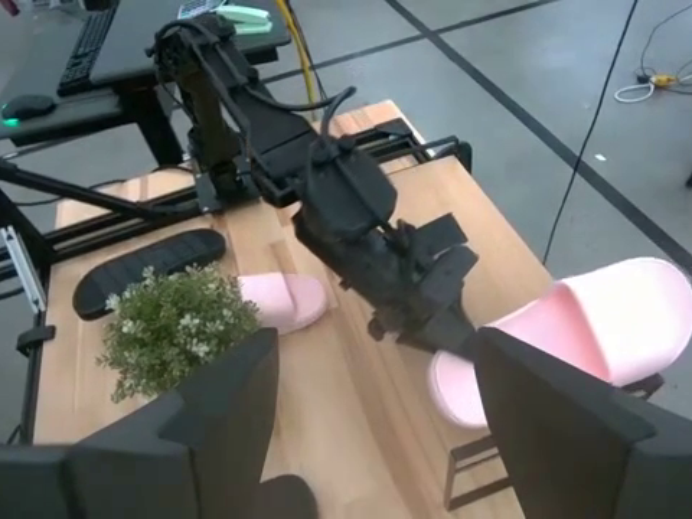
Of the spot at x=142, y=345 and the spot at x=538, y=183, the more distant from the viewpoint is the spot at x=538, y=183.
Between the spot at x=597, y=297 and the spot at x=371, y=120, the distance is 714 mm.
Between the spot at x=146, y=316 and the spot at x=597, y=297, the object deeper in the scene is the spot at x=146, y=316.
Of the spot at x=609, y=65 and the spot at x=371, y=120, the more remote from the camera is the spot at x=609, y=65.
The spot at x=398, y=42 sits 3086 mm from the camera.
